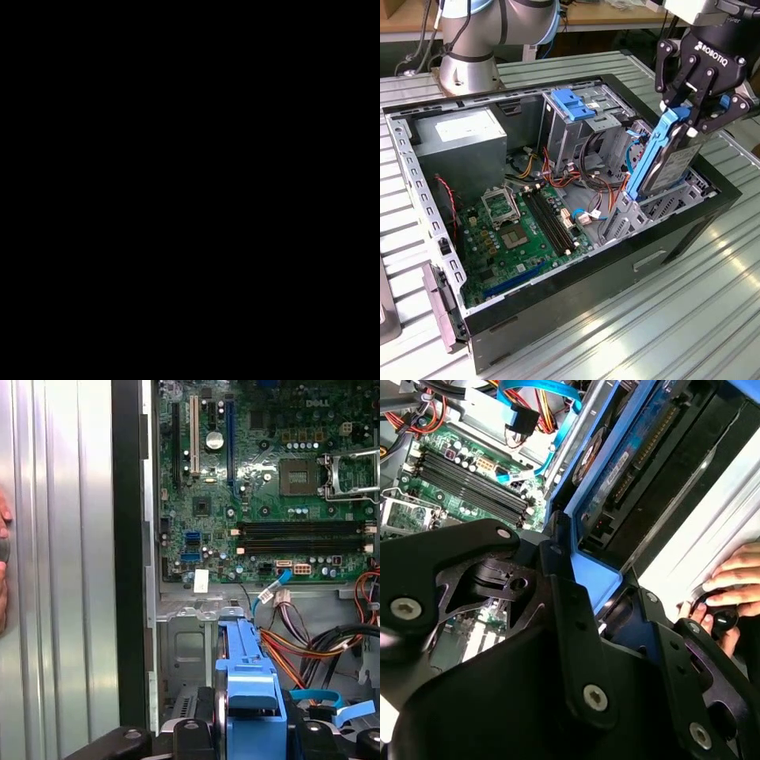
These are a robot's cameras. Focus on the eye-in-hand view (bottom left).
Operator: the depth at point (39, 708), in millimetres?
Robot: 441 mm.
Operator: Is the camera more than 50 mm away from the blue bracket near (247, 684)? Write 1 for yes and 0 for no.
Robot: 1
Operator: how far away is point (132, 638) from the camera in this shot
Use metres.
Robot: Around 0.247 m.
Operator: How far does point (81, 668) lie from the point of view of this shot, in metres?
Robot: Depth: 0.435 m.
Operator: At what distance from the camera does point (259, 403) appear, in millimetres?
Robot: Approximately 388 mm.
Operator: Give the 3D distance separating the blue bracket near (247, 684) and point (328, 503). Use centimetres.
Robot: 31.9 cm
